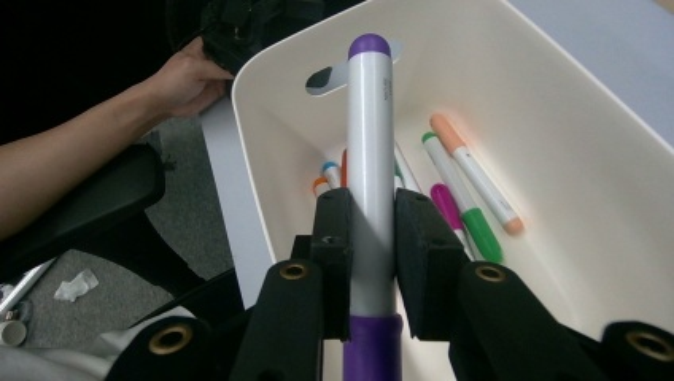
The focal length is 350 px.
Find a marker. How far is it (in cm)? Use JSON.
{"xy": [504, 211], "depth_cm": 27.9}
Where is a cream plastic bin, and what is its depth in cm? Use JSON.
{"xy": [571, 154], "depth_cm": 21.3}
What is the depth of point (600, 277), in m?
0.231
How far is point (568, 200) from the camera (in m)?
0.235
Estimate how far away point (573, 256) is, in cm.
25.1
